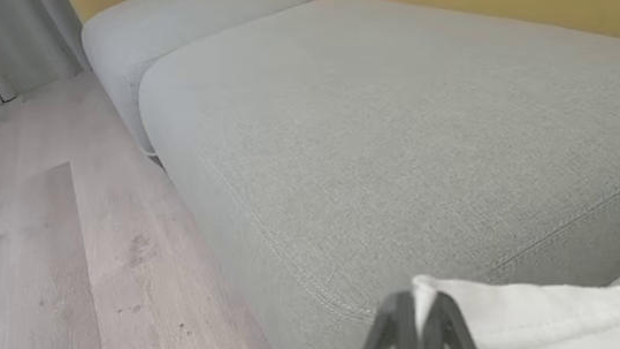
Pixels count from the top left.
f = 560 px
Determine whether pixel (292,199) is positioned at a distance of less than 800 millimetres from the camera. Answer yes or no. Yes.
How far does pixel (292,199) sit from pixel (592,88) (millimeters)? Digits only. 329
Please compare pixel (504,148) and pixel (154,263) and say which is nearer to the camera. pixel (504,148)
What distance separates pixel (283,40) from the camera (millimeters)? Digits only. 1051
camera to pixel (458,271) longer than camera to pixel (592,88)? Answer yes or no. No.
